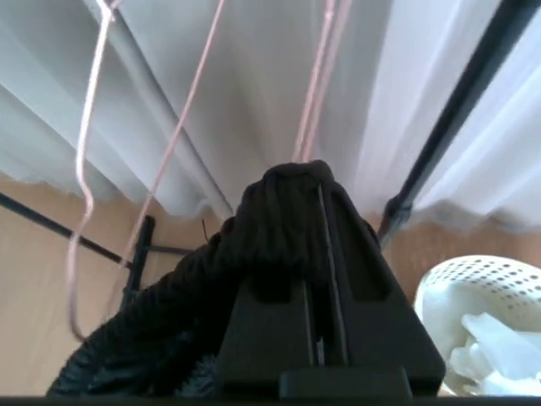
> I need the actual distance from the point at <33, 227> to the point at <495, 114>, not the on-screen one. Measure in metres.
roughly 1.603 metres
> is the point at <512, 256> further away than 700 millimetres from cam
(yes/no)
yes
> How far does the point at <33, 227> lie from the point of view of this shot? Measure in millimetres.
I'd say 1470 millimetres.
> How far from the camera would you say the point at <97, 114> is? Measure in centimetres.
I'd say 81.9 centimetres.
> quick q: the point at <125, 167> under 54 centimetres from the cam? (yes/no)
no
